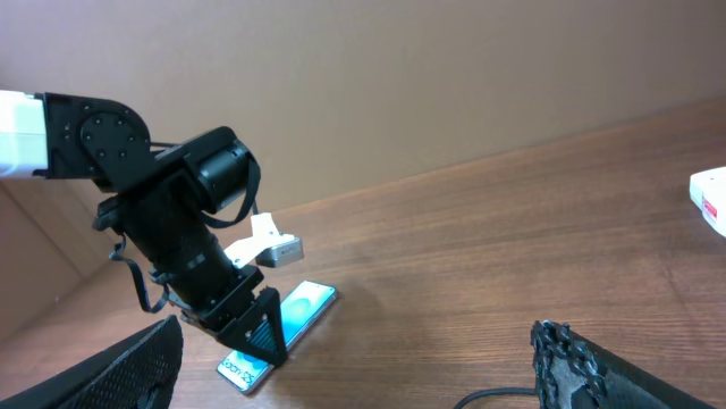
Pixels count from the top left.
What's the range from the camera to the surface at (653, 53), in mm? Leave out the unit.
469

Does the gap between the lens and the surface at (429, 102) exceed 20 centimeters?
Yep.

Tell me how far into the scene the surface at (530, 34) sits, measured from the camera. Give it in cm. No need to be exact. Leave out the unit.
49

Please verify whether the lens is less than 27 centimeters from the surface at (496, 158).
Nope.

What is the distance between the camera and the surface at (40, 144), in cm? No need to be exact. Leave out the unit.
24

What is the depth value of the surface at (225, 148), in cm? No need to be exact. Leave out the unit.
34

